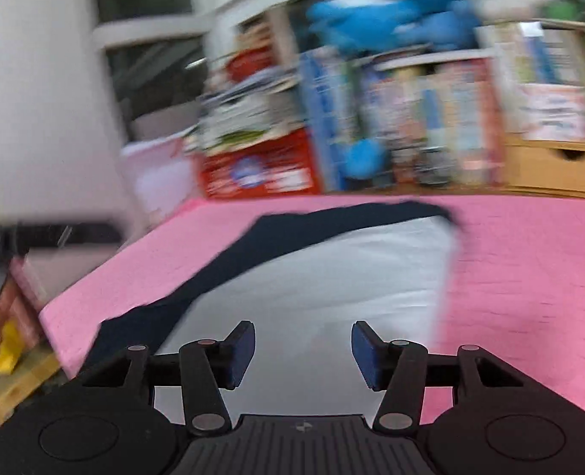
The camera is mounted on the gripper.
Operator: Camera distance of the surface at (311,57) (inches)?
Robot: 21.4 in.
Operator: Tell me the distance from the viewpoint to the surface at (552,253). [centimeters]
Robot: 26.2 cm.
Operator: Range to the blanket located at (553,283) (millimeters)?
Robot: 225 mm.
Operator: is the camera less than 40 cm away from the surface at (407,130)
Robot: No.
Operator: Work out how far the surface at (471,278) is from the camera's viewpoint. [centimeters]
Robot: 27.3 cm.
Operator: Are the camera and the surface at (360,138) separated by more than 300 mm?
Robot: Yes.
